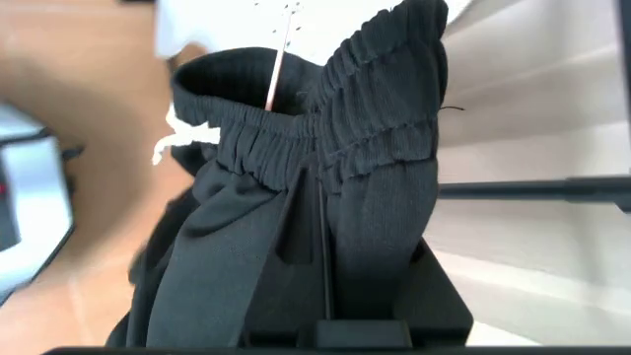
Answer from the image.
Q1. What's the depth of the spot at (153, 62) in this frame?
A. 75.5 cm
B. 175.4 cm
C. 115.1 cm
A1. C.

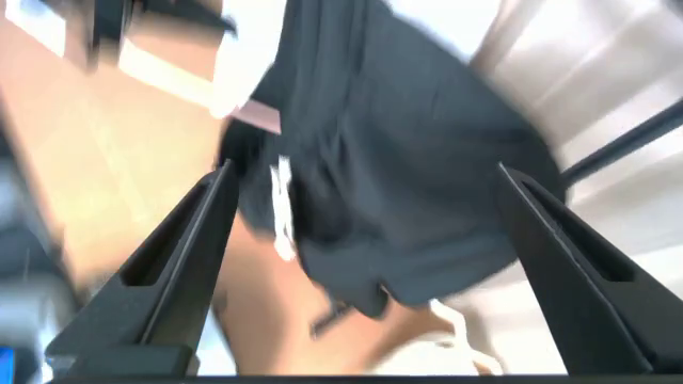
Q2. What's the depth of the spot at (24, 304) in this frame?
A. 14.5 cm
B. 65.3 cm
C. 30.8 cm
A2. C.

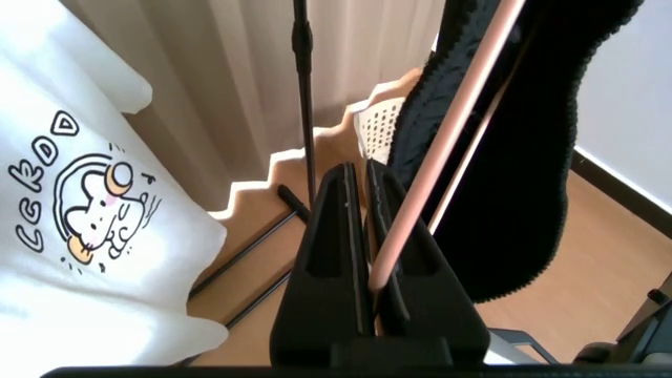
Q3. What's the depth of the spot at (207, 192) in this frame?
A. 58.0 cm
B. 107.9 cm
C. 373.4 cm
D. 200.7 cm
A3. B.

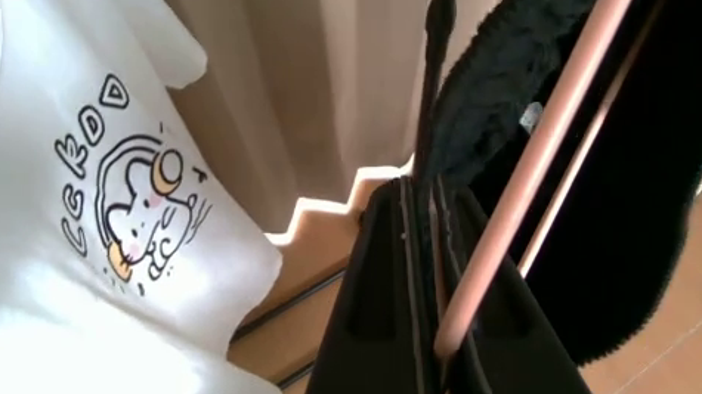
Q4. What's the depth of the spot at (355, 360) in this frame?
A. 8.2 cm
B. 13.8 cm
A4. A.

